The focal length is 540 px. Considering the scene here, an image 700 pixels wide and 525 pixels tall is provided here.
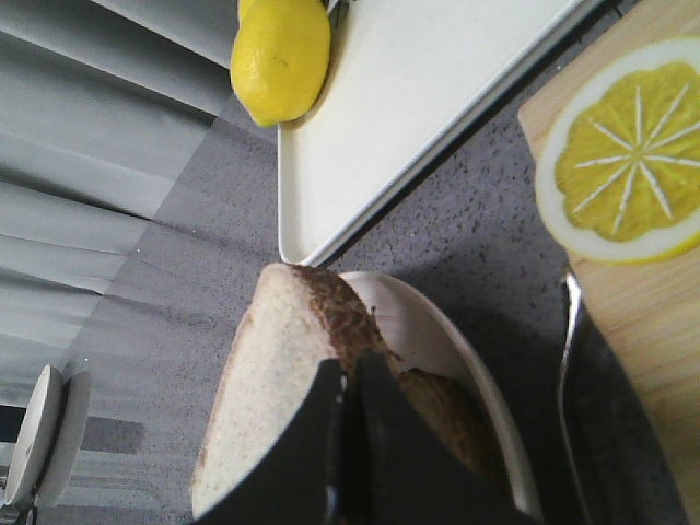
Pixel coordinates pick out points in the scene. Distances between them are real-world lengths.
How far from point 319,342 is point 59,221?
68.6 cm

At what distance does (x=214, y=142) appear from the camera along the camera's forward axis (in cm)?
57.8

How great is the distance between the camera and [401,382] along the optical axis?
0.173 meters

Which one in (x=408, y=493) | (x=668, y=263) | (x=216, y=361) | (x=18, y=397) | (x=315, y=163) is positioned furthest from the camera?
(x=18, y=397)

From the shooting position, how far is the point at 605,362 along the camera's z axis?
142 millimetres

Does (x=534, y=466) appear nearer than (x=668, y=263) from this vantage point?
No

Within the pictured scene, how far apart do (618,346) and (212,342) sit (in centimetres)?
32.3

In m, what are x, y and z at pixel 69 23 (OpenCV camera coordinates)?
(-0.265, -0.217, 0.520)

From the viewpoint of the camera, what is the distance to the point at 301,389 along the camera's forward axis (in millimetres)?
143

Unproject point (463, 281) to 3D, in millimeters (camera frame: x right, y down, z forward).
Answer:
(43, 12, 200)

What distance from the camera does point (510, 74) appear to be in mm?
203

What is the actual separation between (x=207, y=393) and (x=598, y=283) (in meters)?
0.307

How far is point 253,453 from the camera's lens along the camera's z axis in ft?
0.546

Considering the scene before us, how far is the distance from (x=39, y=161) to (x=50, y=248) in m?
0.158

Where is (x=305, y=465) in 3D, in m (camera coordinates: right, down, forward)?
(-0.006, 0.029, 0.074)

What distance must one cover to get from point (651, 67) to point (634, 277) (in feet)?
0.184

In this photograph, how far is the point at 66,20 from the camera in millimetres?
518

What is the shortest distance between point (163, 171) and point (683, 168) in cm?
62.0

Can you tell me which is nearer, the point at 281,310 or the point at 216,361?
the point at 281,310

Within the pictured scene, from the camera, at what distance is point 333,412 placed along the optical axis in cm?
8.8

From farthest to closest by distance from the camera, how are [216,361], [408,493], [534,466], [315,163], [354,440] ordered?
[216,361]
[315,163]
[534,466]
[354,440]
[408,493]

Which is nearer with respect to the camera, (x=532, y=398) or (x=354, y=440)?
(x=354, y=440)

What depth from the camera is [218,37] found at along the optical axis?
552mm
